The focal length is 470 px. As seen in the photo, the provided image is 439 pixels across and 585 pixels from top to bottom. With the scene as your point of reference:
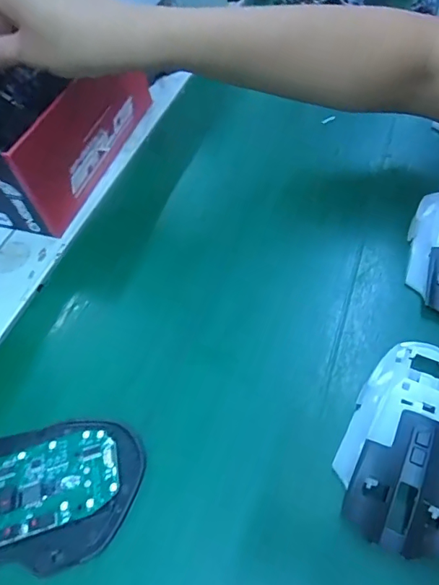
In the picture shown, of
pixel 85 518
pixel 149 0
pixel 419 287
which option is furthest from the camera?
pixel 149 0

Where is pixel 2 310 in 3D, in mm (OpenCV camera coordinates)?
(-155, 11, 362)

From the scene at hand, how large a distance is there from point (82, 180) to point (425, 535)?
344mm

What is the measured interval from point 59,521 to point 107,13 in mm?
303

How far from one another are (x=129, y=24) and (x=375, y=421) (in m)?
0.29

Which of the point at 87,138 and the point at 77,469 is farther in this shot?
the point at 87,138

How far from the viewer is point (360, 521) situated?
0.25 metres

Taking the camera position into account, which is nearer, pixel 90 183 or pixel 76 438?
pixel 76 438

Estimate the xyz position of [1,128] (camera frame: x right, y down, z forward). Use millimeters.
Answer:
(-194, -149, 431)

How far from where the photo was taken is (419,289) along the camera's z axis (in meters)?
0.32

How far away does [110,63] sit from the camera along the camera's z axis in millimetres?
311

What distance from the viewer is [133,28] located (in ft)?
0.99

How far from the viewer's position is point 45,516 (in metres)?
0.28

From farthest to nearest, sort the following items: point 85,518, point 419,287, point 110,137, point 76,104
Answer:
point 110,137 > point 76,104 > point 419,287 > point 85,518

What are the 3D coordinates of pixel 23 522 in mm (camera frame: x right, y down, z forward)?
(-101, 119, 276)

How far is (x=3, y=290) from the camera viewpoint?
0.37 m

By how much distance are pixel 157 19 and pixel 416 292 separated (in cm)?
26.0

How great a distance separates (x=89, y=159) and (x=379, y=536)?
13.41 inches

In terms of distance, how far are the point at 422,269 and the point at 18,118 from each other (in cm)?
38.1

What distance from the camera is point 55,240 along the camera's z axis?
1.284 ft

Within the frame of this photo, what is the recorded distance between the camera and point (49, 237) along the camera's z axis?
393mm

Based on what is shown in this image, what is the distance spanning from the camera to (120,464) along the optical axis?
29.0 centimetres

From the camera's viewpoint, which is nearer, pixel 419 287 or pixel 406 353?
pixel 406 353
